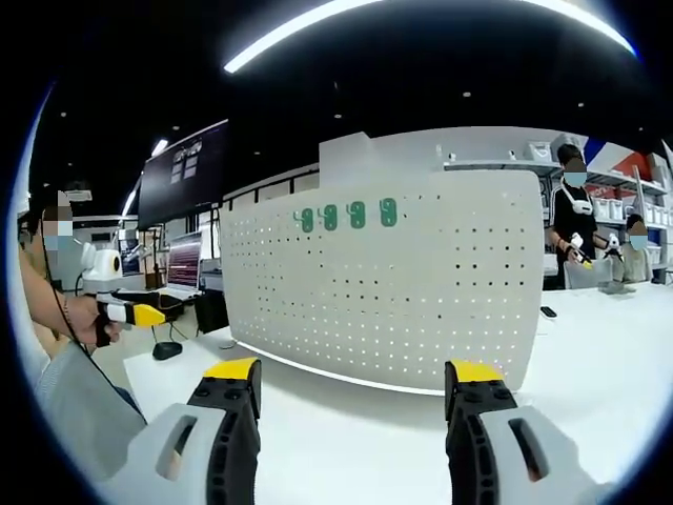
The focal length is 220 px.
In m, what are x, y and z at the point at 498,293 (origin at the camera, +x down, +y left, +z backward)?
(0.051, -0.221, -0.272)

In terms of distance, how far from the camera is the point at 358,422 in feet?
0.91

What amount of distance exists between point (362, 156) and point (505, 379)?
119.12 inches

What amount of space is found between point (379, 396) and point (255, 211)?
464 millimetres

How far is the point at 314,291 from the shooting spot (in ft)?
1.35

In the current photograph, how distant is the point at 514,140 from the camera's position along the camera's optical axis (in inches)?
78.30

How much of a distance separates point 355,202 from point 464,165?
2120 mm

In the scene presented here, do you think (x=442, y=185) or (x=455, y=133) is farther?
(x=455, y=133)

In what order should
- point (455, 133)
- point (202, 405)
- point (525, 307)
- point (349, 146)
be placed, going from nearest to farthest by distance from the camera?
point (202, 405), point (525, 307), point (455, 133), point (349, 146)

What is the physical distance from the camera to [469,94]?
1758mm

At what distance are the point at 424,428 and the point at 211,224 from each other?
591.9 centimetres

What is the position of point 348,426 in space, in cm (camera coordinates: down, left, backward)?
(25.4, 0.1, -26.6)

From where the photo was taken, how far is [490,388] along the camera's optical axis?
67 mm

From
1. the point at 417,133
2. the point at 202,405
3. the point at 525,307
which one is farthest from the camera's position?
the point at 417,133

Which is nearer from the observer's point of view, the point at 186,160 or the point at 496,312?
the point at 496,312

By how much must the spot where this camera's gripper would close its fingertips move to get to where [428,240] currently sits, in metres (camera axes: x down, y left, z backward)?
(-0.082, -0.107, -0.188)

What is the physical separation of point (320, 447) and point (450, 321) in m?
0.27

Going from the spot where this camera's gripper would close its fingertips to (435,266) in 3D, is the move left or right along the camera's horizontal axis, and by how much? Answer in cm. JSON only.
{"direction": "right", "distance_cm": 11.8}

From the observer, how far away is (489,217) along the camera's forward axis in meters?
0.27

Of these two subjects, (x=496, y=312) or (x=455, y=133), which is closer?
(x=496, y=312)

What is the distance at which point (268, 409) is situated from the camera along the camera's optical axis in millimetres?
296

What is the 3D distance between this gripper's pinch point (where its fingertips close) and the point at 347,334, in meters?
0.28

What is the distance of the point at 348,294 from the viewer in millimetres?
382

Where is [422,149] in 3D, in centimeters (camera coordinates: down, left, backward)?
(-142.8, -95.9, -256.9)

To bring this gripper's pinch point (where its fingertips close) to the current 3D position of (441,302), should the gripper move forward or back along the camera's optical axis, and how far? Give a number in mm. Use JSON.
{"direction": "forward", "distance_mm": 186}

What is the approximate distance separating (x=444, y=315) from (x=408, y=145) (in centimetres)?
290.6

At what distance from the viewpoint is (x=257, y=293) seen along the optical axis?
49.0 cm
